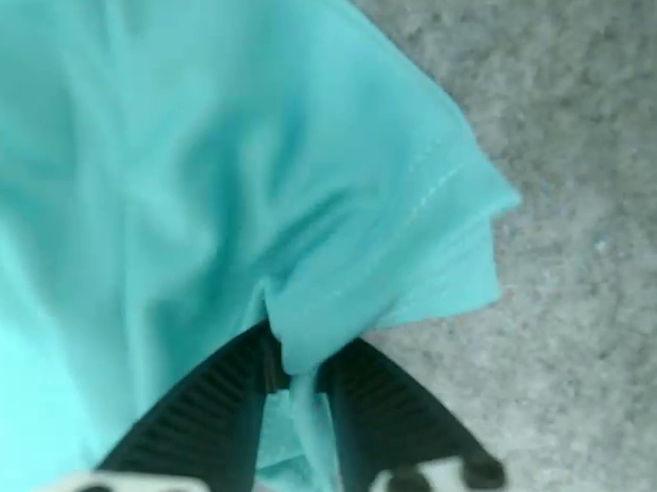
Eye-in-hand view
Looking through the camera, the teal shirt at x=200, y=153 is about 113mm away.
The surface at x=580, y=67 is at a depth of 104mm.
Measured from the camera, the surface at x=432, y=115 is 106mm away.
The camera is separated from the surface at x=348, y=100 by 106mm.
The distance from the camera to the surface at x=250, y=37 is 103mm.
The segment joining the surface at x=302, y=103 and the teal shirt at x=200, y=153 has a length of 27mm.
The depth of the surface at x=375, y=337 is 126mm.
